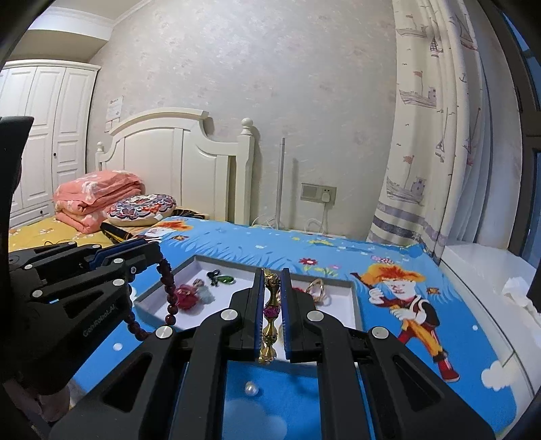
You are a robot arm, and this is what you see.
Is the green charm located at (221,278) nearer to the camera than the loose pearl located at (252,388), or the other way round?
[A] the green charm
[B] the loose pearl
[B]
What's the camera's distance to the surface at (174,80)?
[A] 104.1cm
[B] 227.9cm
[A]
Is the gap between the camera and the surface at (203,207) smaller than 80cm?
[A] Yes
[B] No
[B]
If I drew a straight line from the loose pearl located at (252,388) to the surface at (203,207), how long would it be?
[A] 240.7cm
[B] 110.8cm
[B]
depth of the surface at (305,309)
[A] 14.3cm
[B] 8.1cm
[B]
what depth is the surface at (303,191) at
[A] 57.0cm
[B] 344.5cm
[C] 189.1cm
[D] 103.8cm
[D]
